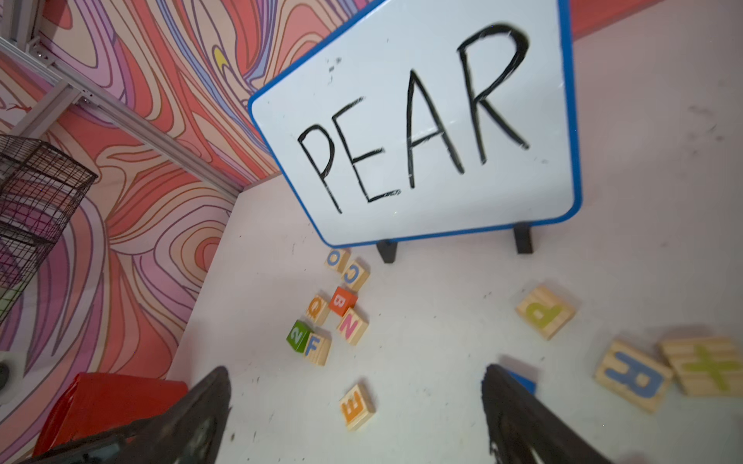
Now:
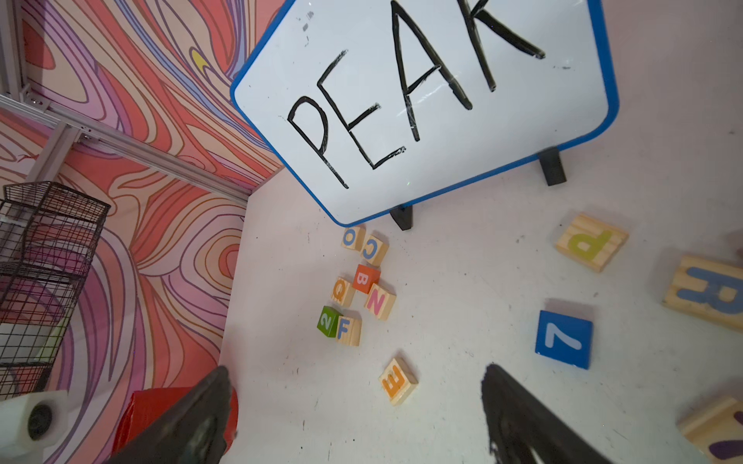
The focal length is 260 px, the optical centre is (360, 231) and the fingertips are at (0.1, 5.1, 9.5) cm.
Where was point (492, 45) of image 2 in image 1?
[488, 127]
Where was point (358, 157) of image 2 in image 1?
[356, 188]
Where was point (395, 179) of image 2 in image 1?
[386, 216]
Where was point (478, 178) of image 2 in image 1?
[459, 232]
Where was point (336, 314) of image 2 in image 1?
[307, 331]
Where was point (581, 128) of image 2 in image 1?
[551, 212]
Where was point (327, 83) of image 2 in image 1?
[341, 119]
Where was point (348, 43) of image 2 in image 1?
[367, 92]
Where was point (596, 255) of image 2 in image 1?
[547, 325]
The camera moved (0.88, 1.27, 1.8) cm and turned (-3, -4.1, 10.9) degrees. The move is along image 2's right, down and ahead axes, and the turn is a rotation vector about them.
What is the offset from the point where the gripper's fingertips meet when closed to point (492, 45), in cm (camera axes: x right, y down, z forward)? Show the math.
In image 1: (488, 127)
Lens distortion: small, but non-square pixels can throw off triangulation
Depth ≈ 18.5 cm
Right of the camera ≈ 9.4 cm
Down from the camera ≈ -12.4 cm
From the fingertips = (right, down, depth) - fingertips = (9.4, -12.4, 18.5) - (0.1, 5.1, 9.5) = (9.3, -17.5, 9.0) cm
Between the fingers? no
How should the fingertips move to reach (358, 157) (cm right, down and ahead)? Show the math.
In image 1: (356, 188)
Lens distortion: small, but non-square pixels can throw off triangulation
Depth ≈ 29.0 cm
Right of the camera ≈ -0.2 cm
Down from the camera ≈ -7.8 cm
From the fingertips = (right, down, depth) - fingertips = (-0.2, -7.8, 29.0) - (0.1, 5.1, 9.5) = (-0.3, -12.9, 19.5) cm
Between the fingers? no
